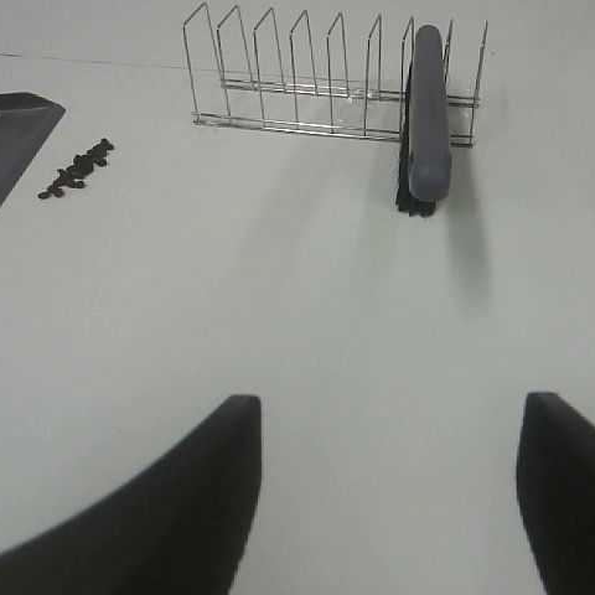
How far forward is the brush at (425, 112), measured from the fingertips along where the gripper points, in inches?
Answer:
13.7 in
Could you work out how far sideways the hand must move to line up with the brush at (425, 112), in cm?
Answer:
right: 3.3 cm
